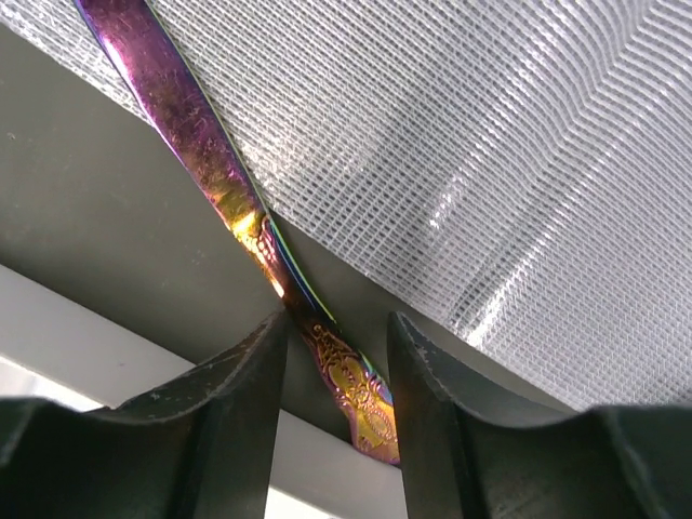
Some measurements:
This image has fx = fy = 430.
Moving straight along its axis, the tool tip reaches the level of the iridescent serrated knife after 5 cm.
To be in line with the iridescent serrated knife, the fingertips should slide 6 cm to the left.
